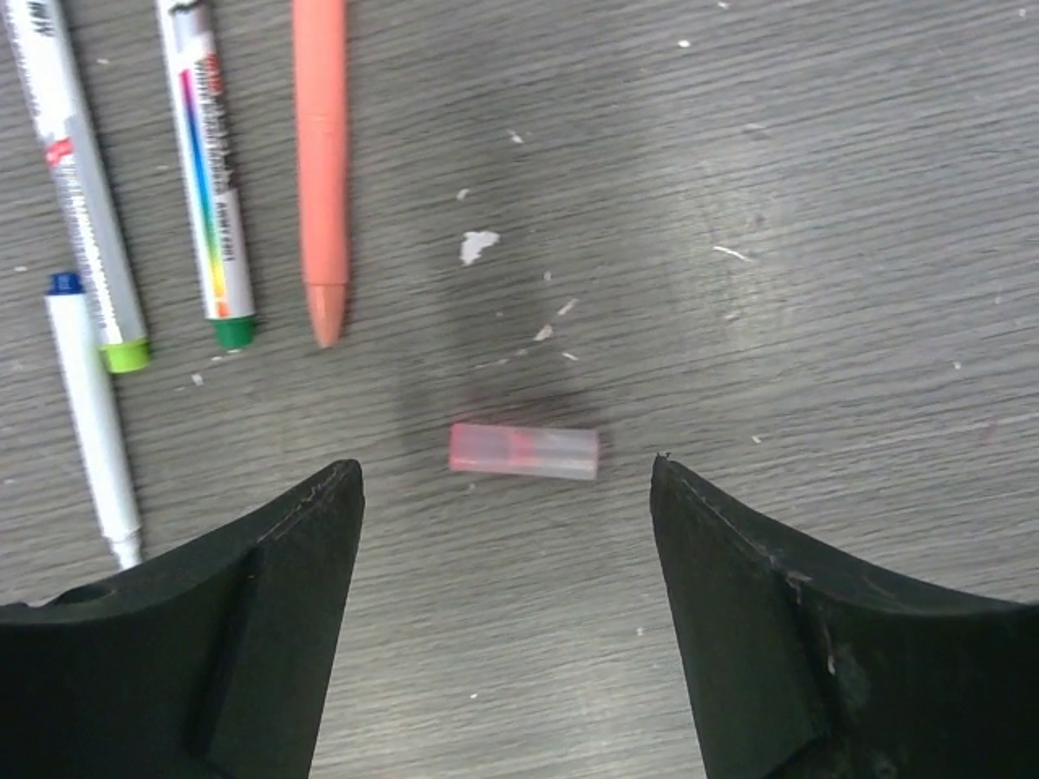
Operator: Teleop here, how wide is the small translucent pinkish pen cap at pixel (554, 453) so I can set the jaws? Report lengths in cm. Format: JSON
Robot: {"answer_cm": 1.3}
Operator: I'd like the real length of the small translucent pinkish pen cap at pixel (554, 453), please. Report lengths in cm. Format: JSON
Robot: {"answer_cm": 4.0}
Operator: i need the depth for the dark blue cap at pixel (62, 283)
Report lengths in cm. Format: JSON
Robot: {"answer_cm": 15.7}
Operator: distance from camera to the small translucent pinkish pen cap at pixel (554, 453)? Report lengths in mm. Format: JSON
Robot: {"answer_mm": 173}
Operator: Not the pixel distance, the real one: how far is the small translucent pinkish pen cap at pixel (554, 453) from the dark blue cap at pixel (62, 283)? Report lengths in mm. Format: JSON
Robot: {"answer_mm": 132}
